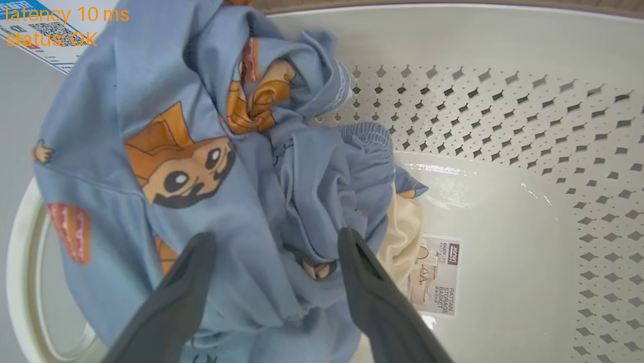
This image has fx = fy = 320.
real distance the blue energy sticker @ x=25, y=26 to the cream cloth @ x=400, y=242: 250 millimetres
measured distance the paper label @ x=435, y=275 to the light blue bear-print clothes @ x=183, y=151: 189 millimetres
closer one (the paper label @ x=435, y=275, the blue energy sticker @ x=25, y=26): the blue energy sticker
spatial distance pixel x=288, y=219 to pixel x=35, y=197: 89 millimetres
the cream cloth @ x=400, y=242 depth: 204 millimetres
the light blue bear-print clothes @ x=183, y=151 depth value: 104 millimetres
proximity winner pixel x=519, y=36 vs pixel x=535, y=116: pixel x=519, y=36
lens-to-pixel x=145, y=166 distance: 98 millimetres
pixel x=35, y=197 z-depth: 99 millimetres
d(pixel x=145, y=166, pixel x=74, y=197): 23 millimetres
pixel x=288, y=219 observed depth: 108 millimetres
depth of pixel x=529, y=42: 135 millimetres
